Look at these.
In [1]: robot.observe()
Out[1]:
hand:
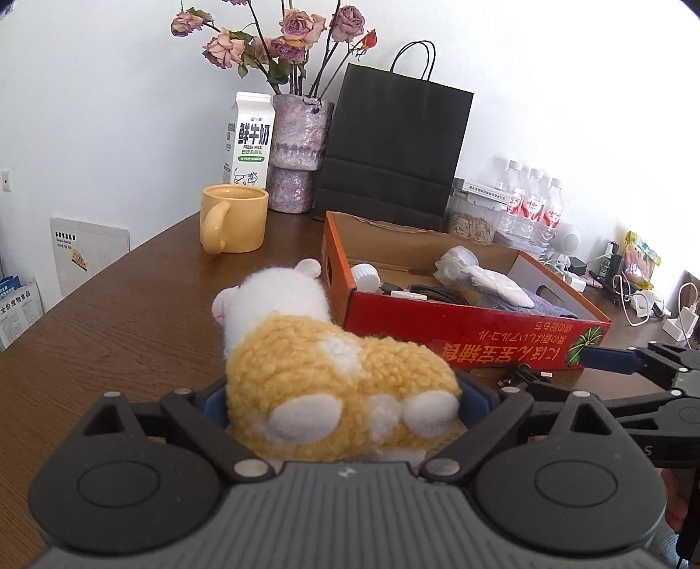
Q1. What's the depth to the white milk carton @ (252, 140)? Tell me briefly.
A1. About 52.8 cm from the camera.

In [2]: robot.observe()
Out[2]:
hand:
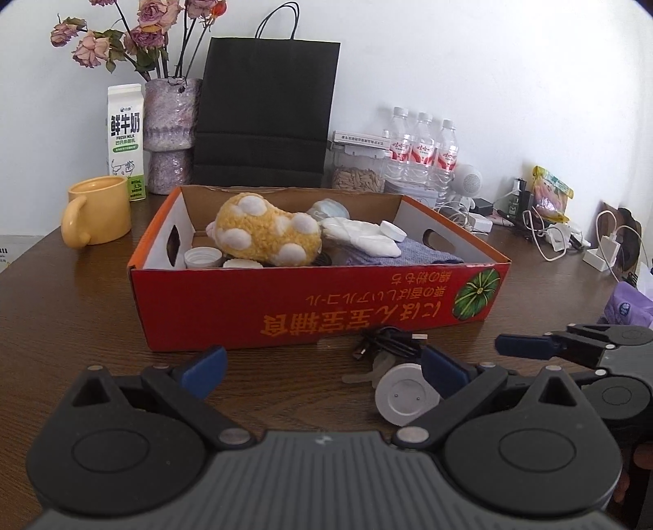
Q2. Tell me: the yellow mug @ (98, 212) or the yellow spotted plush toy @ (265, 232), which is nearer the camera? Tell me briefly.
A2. The yellow spotted plush toy, it seems.

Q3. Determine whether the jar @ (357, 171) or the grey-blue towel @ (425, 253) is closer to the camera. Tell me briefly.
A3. Going with the grey-blue towel.

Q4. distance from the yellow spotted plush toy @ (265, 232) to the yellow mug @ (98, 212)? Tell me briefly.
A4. Best guess: 25.1 cm.

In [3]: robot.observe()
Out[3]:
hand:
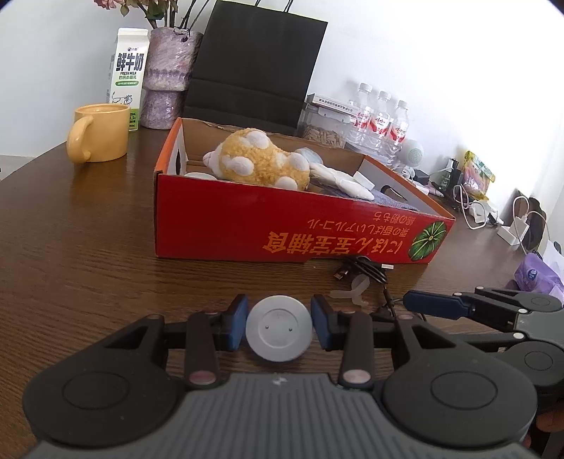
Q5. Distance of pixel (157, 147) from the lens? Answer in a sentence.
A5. That's 41.8 cm.

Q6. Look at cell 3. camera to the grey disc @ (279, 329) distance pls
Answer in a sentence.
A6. I'd estimate 13.3 cm.

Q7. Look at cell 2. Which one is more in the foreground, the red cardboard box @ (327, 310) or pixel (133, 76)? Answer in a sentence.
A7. The red cardboard box @ (327, 310) is closest.

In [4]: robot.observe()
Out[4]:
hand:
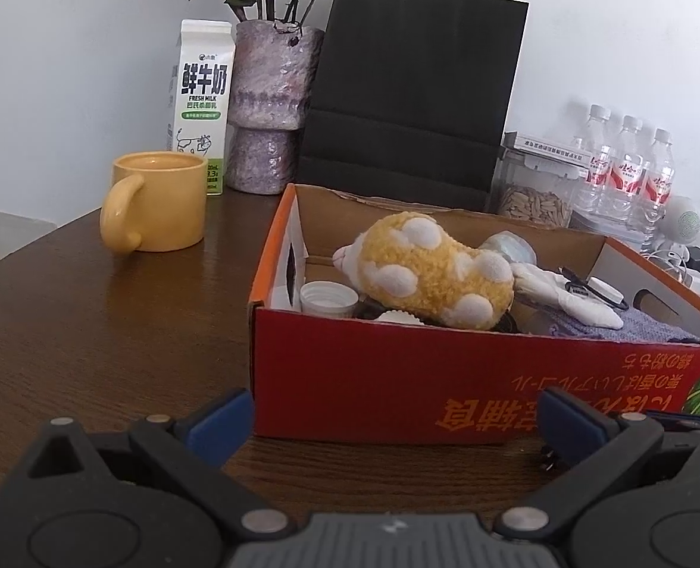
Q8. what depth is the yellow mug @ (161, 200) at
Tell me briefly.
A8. Estimated at 35.9 cm.

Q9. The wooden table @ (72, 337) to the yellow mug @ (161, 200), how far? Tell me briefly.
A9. 15.6 cm or so.

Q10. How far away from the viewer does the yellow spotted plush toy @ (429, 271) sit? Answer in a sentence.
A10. I'd estimate 25.6 cm.

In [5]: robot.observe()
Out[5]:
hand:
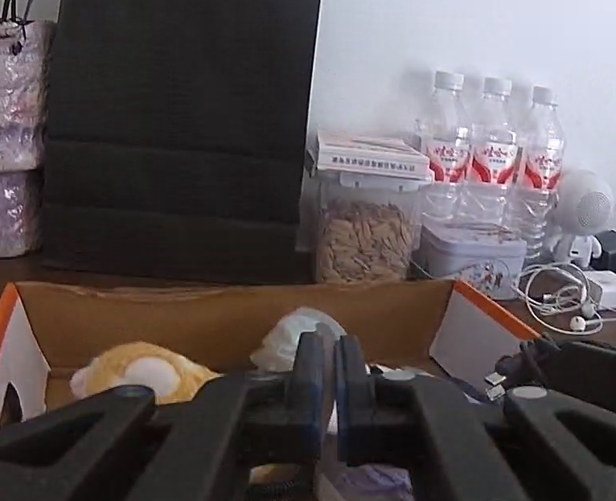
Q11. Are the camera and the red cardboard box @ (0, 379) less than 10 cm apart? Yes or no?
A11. No

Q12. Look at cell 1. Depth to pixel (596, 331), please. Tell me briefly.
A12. About 29.4 cm.

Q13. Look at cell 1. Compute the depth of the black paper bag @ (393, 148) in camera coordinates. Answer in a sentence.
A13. It's about 57.7 cm away.

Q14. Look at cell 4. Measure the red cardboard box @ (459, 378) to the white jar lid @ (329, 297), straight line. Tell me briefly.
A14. Roughly 14.2 cm.

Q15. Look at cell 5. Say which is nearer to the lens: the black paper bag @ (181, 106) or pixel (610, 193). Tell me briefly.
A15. The black paper bag @ (181, 106).

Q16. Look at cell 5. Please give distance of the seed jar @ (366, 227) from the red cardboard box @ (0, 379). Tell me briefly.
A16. Just about 38.8 cm.

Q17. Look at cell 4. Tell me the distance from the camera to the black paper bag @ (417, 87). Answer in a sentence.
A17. It's about 52.2 cm away.

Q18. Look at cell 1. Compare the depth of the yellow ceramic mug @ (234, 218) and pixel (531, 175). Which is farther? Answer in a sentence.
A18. Pixel (531, 175) sits farther back.

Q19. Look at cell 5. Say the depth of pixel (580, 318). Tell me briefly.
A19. Somewhere near 54.9 cm.

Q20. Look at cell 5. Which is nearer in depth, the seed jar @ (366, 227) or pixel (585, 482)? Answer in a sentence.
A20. Pixel (585, 482) is closer.

